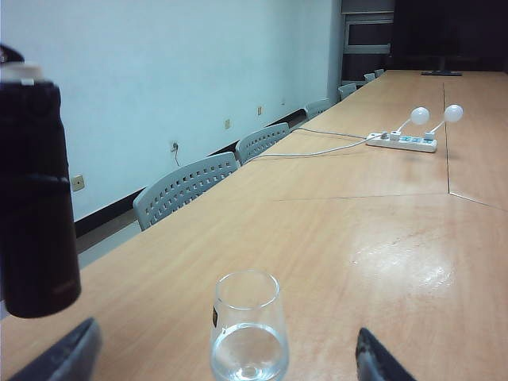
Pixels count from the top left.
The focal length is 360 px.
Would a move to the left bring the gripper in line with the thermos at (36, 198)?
yes

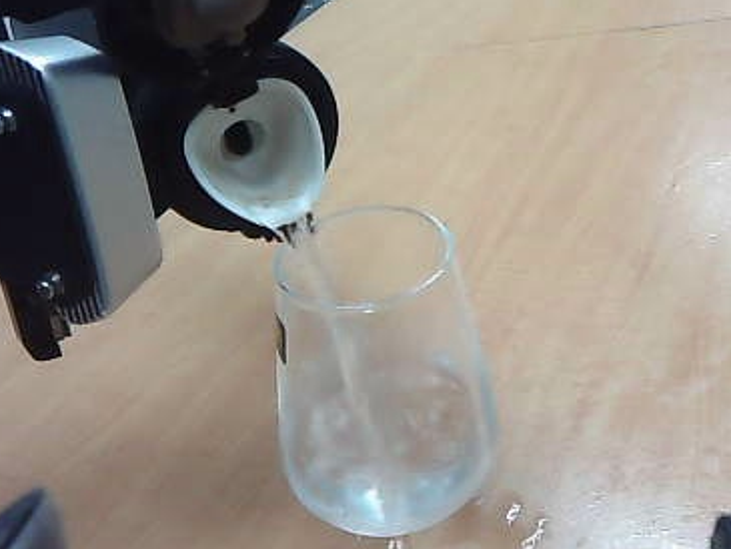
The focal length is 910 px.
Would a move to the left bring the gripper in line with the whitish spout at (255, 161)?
yes

